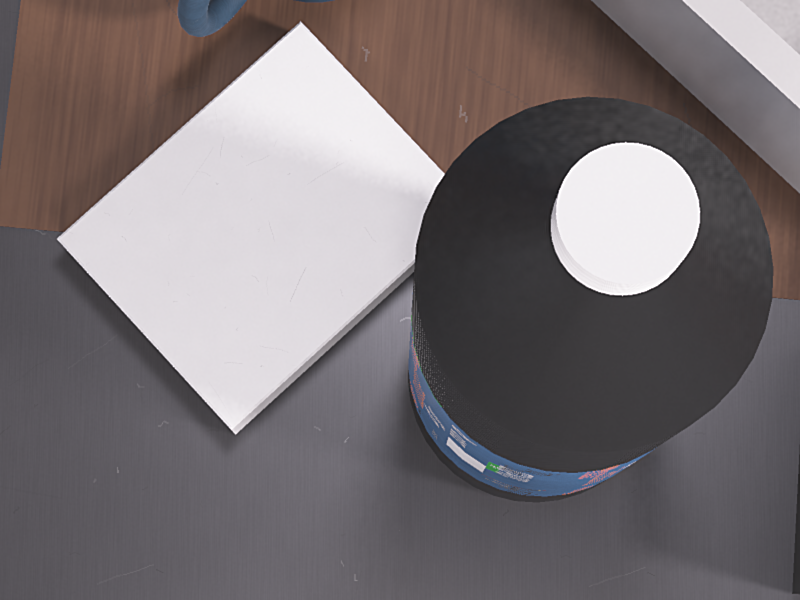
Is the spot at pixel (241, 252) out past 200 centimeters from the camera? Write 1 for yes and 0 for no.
0
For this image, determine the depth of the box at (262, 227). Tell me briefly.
74.8 centimeters from the camera.
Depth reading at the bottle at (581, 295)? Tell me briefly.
Roughly 47.6 centimeters.
